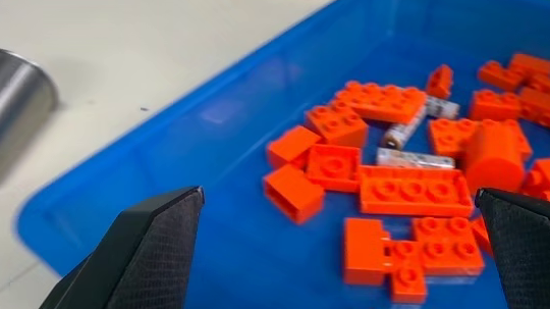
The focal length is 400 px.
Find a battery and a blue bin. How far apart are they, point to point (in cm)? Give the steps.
Battery: pixel (388, 157), depth ≈ 24.5 cm
Blue bin: pixel (270, 303), depth ≈ 19.3 cm
Gap across the image ≈ 9.9 cm
Depth gap = 24.5 - 19.3 = 5.2 cm
Straight-line distance = √(gap across the image² + depth gap²) = √(9.9² + 5.2²) = 11.2 cm
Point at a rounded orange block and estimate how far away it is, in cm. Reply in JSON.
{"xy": [492, 155], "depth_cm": 22.2}
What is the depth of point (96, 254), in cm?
6.7
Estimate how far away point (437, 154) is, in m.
0.256
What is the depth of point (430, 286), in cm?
19.6
